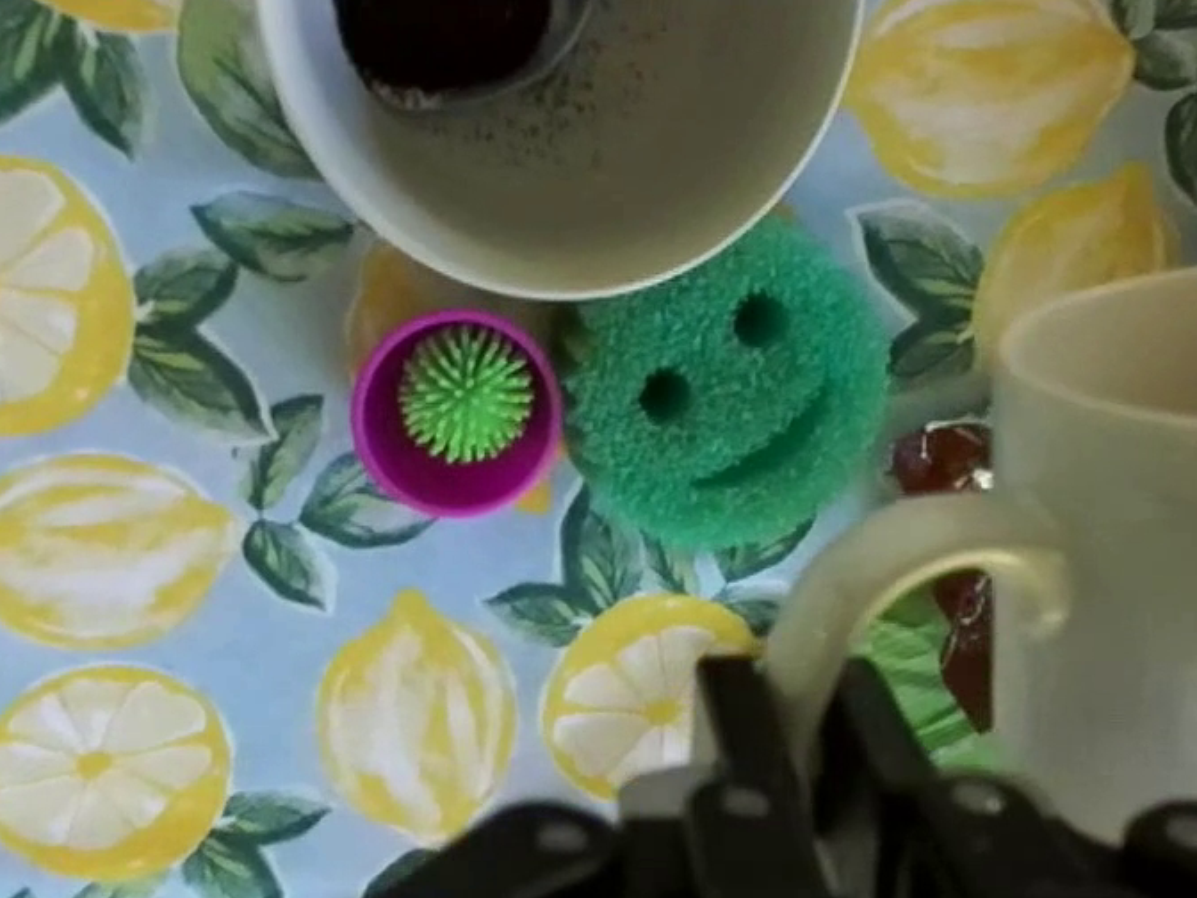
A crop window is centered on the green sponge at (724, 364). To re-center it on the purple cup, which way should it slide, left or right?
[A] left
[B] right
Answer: [A]
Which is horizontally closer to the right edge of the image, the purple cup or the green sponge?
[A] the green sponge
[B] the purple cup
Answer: [A]
